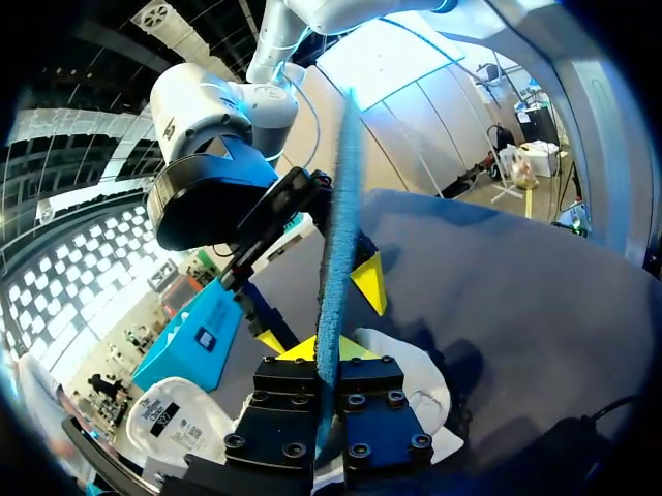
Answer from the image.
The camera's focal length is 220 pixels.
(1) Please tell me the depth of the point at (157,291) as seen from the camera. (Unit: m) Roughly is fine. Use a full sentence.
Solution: Looking through the camera, the point at (157,291) is about 2.7 m away.
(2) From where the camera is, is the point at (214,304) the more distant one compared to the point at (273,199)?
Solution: yes
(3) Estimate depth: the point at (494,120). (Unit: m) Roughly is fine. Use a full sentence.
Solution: From the viewpoint of this photo, the point at (494,120) is 1.6 m away.
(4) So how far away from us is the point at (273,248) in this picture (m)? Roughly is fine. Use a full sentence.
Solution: The point at (273,248) appears at a camera distance of 1.7 m.
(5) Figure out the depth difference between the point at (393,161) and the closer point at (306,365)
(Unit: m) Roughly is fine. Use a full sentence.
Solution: Along the optical axis, the point at (393,161) is offset behind the point at (306,365) by 1.8 m.
